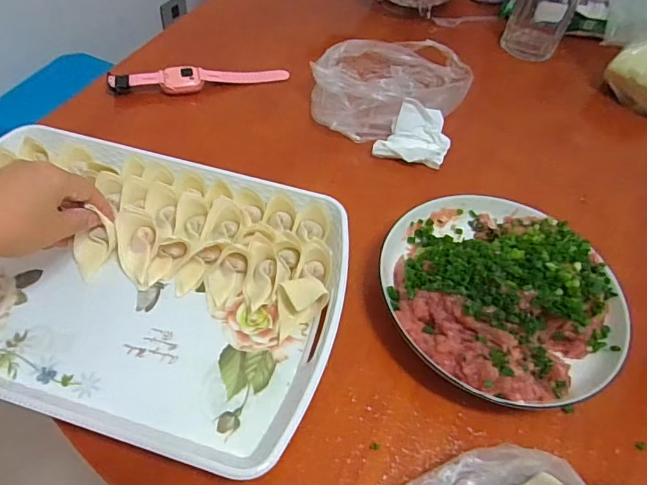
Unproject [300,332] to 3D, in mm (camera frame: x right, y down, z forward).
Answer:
(-20, 73, 396)

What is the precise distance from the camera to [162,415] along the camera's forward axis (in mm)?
343

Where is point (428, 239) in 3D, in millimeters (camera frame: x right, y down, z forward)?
(96, -3, 456)

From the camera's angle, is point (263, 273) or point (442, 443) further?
point (263, 273)

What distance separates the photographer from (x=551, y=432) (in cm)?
38.0

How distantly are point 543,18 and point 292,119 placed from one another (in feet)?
1.242

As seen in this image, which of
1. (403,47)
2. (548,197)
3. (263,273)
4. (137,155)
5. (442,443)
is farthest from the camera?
(403,47)

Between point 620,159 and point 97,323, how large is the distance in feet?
1.978

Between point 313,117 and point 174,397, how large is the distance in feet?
1.156

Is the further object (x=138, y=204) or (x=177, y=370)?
(x=138, y=204)

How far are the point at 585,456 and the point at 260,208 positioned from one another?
0.322 metres

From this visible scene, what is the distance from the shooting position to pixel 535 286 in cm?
38.3

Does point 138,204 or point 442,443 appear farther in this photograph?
point 138,204

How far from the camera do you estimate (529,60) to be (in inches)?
28.49

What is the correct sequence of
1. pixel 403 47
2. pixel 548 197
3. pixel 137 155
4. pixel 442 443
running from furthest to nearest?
pixel 403 47
pixel 548 197
pixel 137 155
pixel 442 443

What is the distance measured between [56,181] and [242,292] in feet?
0.551

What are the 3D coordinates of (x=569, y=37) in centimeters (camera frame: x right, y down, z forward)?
(36.5, -30.6, 74.6)

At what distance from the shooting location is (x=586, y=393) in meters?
0.368

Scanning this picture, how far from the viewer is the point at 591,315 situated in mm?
407

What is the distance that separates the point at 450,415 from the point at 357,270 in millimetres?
142

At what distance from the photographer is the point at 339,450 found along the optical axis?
35.1cm

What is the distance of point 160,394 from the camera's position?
35.3 centimetres

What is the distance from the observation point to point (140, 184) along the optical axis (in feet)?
1.387
